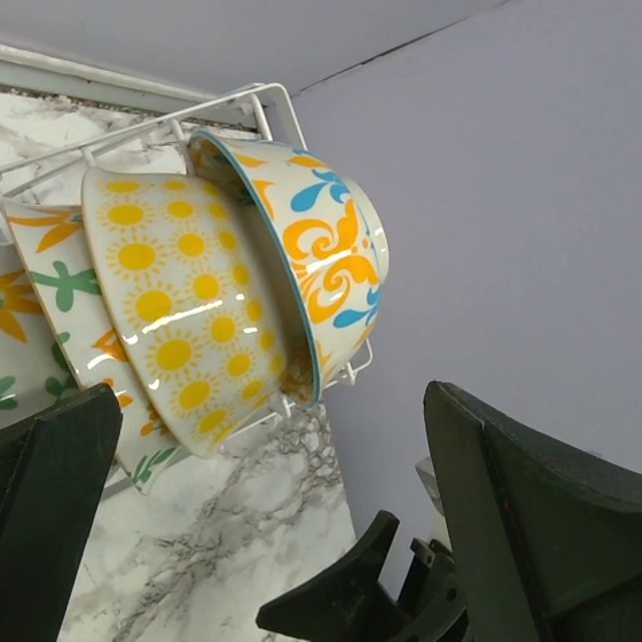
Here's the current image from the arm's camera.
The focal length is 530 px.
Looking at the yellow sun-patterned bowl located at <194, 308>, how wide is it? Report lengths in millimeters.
Roughly 51 millimeters.
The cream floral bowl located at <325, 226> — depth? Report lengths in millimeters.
Its depth is about 180 millimeters.
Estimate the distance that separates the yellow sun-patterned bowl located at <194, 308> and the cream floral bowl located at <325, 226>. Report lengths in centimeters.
Looks like 5.3 centimeters.
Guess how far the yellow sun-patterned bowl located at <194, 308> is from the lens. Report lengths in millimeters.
It's roughly 164 millimeters from the lens.
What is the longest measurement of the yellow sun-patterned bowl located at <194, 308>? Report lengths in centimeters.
It's about 9.7 centimeters long.
